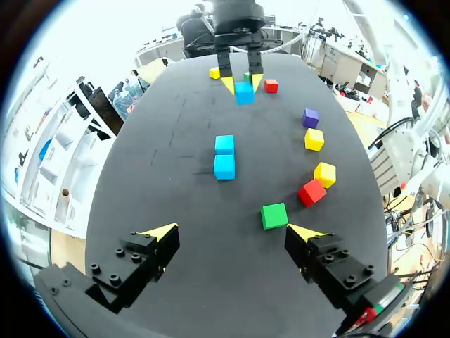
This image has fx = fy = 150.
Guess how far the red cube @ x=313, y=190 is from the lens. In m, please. about 0.194 m
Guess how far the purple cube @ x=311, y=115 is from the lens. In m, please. about 0.265 m
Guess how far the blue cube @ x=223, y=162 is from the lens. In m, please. about 0.231 m
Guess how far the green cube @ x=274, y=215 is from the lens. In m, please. about 0.185 m
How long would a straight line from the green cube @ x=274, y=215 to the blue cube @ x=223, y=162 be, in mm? about 110 mm
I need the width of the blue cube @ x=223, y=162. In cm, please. about 3.2 cm
